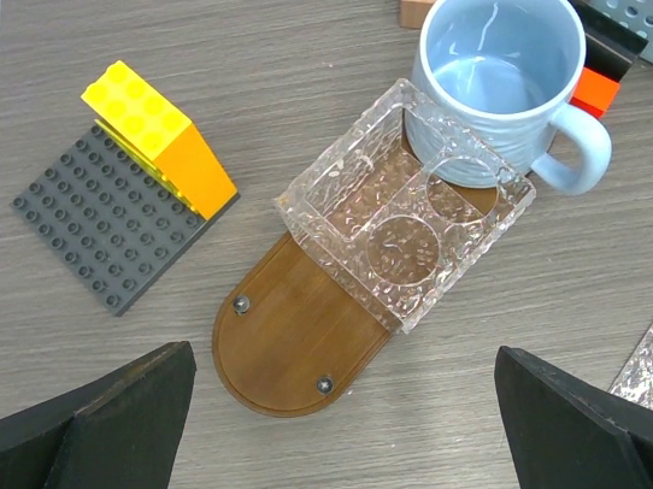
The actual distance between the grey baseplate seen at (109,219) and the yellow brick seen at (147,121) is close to 4.8 in.
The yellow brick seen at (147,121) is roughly 1.3 in across.
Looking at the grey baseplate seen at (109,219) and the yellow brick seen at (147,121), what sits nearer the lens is the yellow brick.
